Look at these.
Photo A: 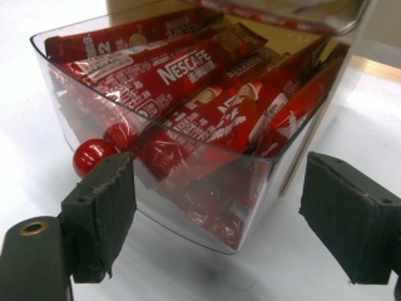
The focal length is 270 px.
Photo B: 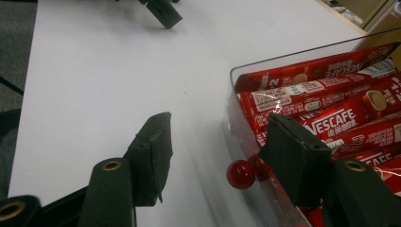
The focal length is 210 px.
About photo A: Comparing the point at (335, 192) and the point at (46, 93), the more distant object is the point at (46, 93).
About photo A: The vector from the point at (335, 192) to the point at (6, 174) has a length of 18.1 cm.
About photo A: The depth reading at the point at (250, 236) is 14.9 cm.
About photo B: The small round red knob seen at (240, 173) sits 11.8 cm from the camera.
